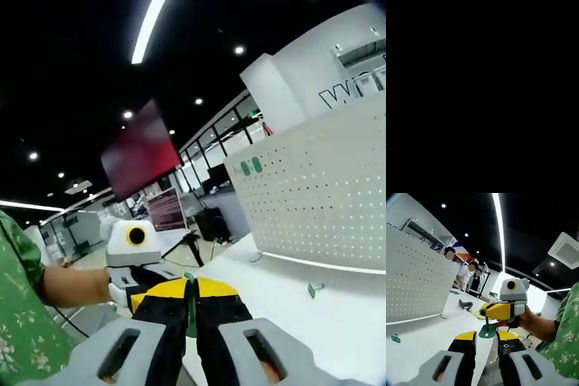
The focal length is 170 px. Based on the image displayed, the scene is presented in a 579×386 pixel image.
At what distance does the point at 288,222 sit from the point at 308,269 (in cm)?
15.0

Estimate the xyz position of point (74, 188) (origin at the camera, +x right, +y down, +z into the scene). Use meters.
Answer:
(-3.720, -0.173, 4.399)

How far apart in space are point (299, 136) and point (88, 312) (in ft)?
5.254

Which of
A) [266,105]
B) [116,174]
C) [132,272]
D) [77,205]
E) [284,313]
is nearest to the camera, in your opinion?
[132,272]

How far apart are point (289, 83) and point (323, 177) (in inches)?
103.67

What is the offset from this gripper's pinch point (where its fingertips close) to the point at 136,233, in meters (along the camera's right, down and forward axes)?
(-0.086, -0.006, 0.087)

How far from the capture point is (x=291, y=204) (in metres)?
0.384

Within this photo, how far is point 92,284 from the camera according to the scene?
24.0 cm

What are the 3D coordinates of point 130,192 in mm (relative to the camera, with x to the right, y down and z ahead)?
(-359, -4, 936)

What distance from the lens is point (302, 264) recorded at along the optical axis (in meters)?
0.390

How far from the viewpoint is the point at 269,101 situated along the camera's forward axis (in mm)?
2266

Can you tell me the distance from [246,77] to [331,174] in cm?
295.2

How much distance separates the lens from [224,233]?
2709mm

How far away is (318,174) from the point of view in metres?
0.290

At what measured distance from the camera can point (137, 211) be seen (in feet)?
15.467

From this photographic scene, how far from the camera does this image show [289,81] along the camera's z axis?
190.9cm

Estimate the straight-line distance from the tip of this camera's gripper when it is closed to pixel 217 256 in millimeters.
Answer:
629

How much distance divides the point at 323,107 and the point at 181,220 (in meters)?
2.582

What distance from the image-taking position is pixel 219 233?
2696 mm

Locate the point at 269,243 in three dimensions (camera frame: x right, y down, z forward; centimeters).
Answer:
(25.9, 17.0, 51.3)

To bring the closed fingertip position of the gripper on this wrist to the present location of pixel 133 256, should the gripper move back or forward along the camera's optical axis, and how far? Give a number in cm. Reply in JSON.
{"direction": "forward", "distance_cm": 7.9}

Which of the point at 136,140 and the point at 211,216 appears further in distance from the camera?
the point at 211,216

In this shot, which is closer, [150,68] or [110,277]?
[110,277]

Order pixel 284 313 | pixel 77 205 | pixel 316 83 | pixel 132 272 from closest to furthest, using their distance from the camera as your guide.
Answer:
pixel 132 272, pixel 284 313, pixel 316 83, pixel 77 205

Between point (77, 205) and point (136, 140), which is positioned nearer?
point (136, 140)

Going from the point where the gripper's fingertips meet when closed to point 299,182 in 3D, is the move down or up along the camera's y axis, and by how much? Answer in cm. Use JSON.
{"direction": "up", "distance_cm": 8.7}

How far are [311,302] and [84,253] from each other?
20.092ft
